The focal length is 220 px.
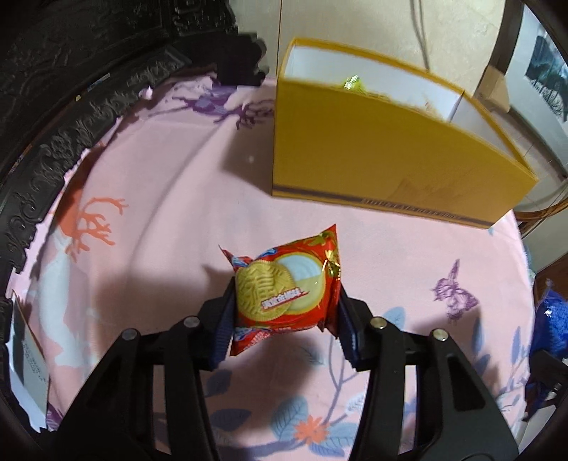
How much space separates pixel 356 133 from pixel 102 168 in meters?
0.302

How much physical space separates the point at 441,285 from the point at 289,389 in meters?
0.175

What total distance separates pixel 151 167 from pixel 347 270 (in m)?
0.254

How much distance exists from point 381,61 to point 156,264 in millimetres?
403

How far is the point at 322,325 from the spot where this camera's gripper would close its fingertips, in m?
0.038

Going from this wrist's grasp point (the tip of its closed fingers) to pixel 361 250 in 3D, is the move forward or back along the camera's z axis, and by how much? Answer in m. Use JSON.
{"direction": "forward", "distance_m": 0.062}

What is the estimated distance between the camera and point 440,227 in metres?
0.214

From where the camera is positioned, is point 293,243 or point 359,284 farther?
point 359,284

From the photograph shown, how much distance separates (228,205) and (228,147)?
0.304 feet

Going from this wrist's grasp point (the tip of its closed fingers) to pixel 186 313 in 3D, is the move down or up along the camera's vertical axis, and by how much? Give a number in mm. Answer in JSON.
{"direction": "down", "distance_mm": 35}

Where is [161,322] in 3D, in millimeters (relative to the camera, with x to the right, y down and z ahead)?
(-98, 78, 144)

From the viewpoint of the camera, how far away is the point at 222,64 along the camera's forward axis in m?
0.328

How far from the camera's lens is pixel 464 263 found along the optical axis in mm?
190

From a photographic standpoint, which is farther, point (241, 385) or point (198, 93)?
point (198, 93)

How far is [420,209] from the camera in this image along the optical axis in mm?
205

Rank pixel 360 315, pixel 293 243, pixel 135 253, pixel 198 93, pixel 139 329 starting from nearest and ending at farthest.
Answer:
pixel 360 315 < pixel 293 243 < pixel 139 329 < pixel 135 253 < pixel 198 93

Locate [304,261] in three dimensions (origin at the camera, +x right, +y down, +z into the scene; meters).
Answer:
(0.010, 0.017, 0.102)

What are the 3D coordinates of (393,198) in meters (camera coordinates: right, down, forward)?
(0.110, -0.028, 0.197)

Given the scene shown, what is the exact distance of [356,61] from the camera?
0.837 feet

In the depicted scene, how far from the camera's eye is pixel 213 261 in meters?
0.177

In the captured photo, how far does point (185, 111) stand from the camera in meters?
0.305

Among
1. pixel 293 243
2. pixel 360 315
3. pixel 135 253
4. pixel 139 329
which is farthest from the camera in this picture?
pixel 135 253

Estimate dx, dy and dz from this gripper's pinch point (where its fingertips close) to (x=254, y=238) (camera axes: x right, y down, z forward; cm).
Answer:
(-2.5, -2.4, 6.2)

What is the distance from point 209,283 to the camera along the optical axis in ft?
0.550

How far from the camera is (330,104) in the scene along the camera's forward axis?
126mm

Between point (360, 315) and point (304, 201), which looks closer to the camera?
point (360, 315)

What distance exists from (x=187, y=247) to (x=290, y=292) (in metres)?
0.125
